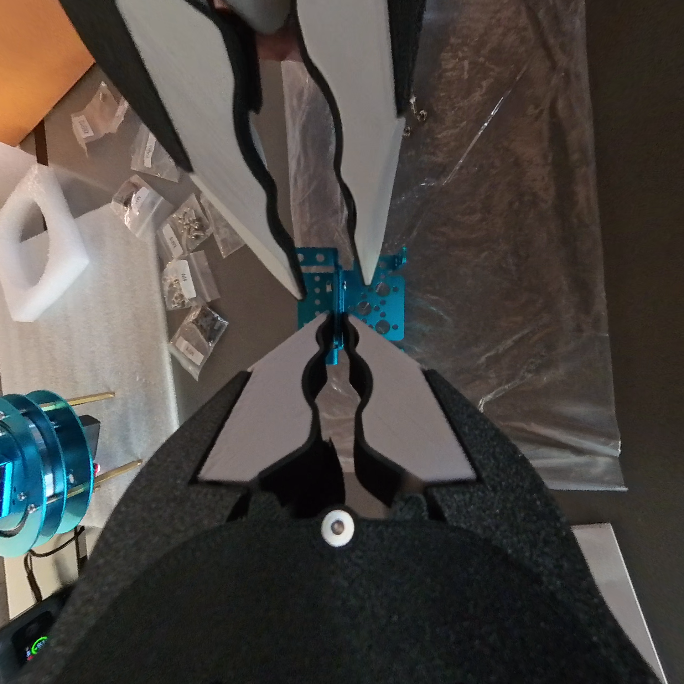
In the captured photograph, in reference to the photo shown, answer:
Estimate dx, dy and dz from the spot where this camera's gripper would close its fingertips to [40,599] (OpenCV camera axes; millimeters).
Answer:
(-349, 312, 180)

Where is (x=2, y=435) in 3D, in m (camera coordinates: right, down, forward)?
(-0.250, 0.069, 0.211)

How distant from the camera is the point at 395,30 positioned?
0.080 metres

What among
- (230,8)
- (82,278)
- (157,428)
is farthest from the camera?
(82,278)

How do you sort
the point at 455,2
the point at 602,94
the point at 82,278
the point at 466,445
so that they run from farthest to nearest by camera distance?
the point at 82,278, the point at 455,2, the point at 602,94, the point at 466,445

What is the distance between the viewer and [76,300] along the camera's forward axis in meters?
0.291

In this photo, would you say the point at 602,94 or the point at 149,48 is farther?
the point at 602,94

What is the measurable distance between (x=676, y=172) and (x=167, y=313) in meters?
0.341

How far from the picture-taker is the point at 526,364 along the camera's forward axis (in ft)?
0.526

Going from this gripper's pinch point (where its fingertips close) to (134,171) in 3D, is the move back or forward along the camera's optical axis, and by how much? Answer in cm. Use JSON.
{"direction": "forward", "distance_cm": 10.7}

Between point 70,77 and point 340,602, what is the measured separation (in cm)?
45.5

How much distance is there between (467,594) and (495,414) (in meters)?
0.141

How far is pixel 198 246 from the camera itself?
0.780ft

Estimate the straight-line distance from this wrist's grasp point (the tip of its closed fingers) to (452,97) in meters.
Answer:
0.144

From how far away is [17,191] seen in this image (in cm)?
29.3

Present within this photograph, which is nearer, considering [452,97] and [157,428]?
[452,97]

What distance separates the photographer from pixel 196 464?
0.217 feet

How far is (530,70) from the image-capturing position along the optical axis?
154 millimetres

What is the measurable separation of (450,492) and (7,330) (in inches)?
19.81

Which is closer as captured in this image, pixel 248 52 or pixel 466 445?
pixel 466 445

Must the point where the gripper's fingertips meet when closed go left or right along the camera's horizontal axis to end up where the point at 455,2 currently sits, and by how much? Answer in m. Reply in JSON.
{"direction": "right", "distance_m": 0.065}

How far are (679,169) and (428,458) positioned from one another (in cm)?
18.9

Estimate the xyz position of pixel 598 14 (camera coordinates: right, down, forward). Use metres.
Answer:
(0.128, -0.163, 0.143)

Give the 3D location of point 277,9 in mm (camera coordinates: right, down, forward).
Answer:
(-22, -115, 100)

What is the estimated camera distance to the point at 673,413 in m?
0.140

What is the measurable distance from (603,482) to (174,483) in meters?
0.199

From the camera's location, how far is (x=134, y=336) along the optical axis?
0.264 m
